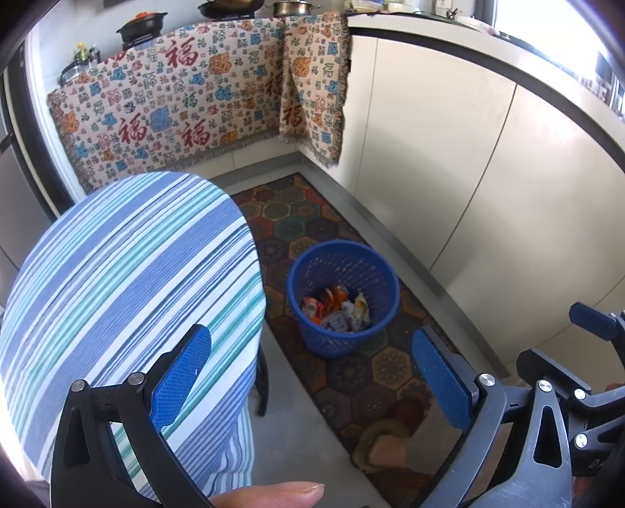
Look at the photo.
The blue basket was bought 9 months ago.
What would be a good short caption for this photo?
A gripper's view of a kitchen corner
depth of the spot at pixel (208, 90)
In cm, please. Roughly is fine.
70 centimetres
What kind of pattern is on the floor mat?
The mat has a pattern of hexagons in dark, earthy colours.
Judge whether the spot at pixel (124, 360) lies more than 50 centimetres away from the camera. True or false?
false
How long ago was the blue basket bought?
9 months ago
The patterned cloth @ (188, 110) is how far from the blue striped cloth @ (129, 281) (cm)? Roughly is fine.
78 centimetres
From where the camera stands, is the patterned cloth @ (188, 110) or the blue striped cloth @ (129, 281) closer?
the blue striped cloth
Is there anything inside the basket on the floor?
Yes, a few items.
